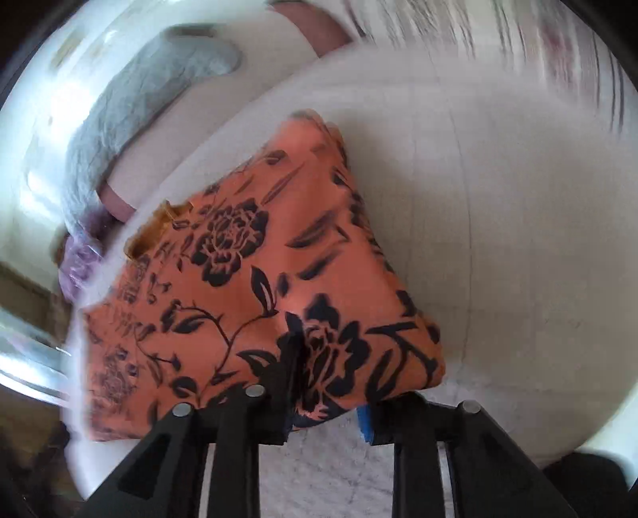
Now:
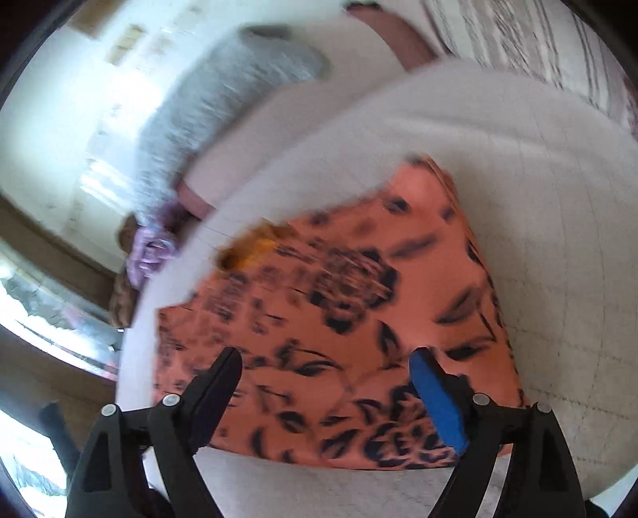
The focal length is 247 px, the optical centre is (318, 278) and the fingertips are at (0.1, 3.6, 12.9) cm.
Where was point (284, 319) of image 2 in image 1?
[171, 284]
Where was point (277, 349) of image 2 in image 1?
[163, 313]
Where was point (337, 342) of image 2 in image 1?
[213, 295]
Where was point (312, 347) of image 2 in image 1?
[191, 304]
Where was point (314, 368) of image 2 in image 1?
[193, 324]
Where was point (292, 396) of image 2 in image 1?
[179, 359]
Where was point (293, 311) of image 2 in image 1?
[178, 275]
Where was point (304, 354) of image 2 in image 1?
[184, 312]
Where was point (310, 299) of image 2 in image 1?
[192, 260]
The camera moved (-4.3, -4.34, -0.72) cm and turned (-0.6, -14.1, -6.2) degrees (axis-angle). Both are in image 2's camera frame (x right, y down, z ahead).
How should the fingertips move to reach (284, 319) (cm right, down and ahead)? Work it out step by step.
Same point in image 1: (171, 284)
Lens distortion: large, but it mostly cancels out here
Corrected for the turn = (171, 284) rotated by (0.6, 14.1, 6.2) degrees = (244, 270)
Parallax in y = 270 - 319 = -49 px
Pixels from centre = 270 - 278 = -8 px
Depth = (focal length · move down - pixels from centre · move ahead) / parallax = (247 · (-4.34) - (-8) · (-0.72)) / (-49) = (-1071.98 - 5.76) / (-49) = -1077.74 / (-49) = 22.0 cm
Right of the camera = (x - centre x) · depth / focal length = (284 - 318) · 22.0 / 247 = -3.0 cm
Down from the camera = (y - centre y) · depth / focal length = (319 - 278) · 22.0 / 247 = 3.7 cm
From the fingertips = (right, down, depth) - fingertips = (-3.0, 3.7, 22.0) - (0.1, 3.6, 12.9) = (-3.1, 0.1, 9.1) cm
If I closed now, would that point be between the fingertips? no
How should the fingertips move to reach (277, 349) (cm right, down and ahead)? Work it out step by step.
Same point in image 1: (163, 313)
Lens distortion: large, but it mostly cancels out here
Corrected for the turn = (163, 313) rotated by (0.6, 14.1, 6.2) degrees = (235, 295)
Parallax in y = 295 - 349 = -54 px
Pixels from centre = 295 - 278 = 17 px
Depth = (focal length · move down - pixels from centre · move ahead) / parallax = (247 · (-4.34) - 17 · (-0.72)) / (-54) = (-1071.98 - (-12.24)) / (-54) = -1059.74 / (-54) = 19.6 cm
Right of the camera ≈ -3.4 cm
Down from the camera ≈ 5.8 cm
From the fingertips = (right, down, depth) - fingertips = (-3.4, 5.8, 19.6) - (0.1, 3.6, 12.9) = (-3.5, 2.2, 6.7) cm
If I closed now, would that point be between the fingertips? no
